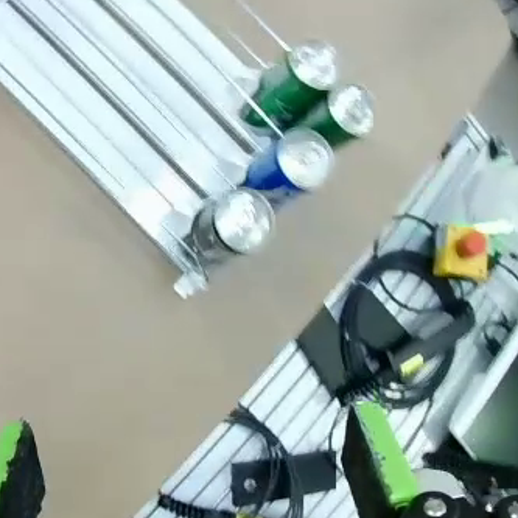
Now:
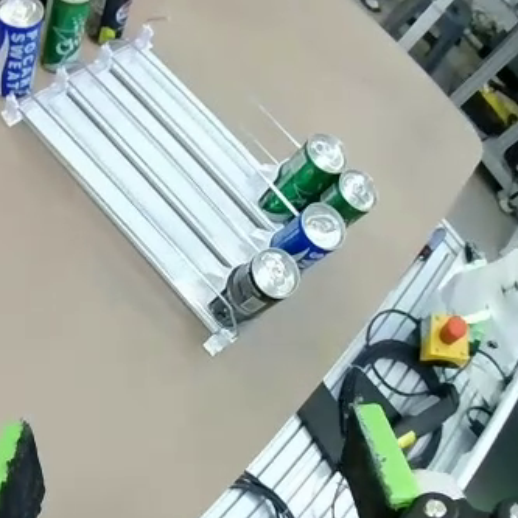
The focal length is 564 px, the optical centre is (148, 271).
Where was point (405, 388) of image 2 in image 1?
[415, 303]
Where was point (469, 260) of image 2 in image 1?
[493, 157]
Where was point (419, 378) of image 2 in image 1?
[432, 292]
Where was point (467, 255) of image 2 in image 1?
[491, 151]
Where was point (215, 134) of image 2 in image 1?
[187, 32]
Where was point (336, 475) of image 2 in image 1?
[335, 401]
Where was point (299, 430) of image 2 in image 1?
[295, 354]
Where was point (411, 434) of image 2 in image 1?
[419, 358]
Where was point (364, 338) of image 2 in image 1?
[371, 250]
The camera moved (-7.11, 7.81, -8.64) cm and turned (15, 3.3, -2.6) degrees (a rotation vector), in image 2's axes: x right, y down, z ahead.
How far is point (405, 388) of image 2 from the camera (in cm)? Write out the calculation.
Match in image 1: (415, 303)
Lens distortion: too large to triangulate
Depth by eye ≈ 84.9 cm
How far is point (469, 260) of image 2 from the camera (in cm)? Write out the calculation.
Match in image 1: (493, 157)
Lens distortion: too large to triangulate
Depth by eye ≈ 97.5 cm
